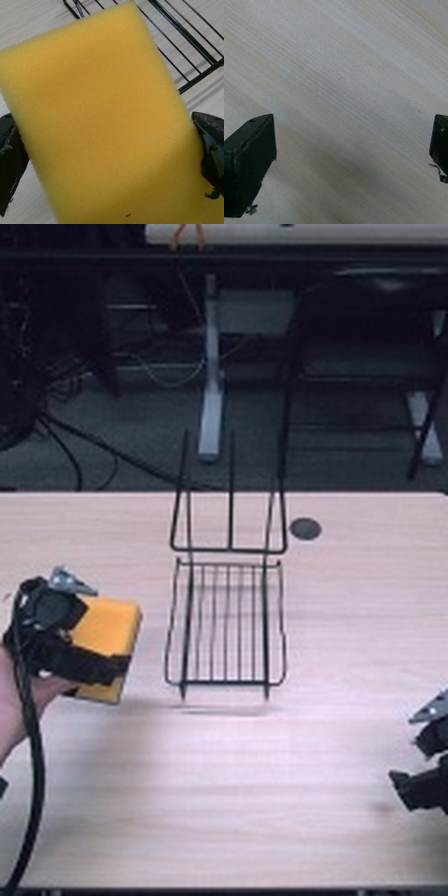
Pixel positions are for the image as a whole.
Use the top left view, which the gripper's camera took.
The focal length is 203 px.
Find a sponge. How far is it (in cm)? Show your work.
Location: (104, 121)
Endpoints: (37, 173), (185, 108)
Size in the image = √((185 - 37)² + (173 - 108)²) = 162 px
Real size ≈ 6.6 cm
Depth = focal length · real size / size in the image = 203 · 6.6 / 162 = 8.3 cm
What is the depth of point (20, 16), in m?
0.28
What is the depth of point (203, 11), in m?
0.28
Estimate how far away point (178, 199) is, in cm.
8.0
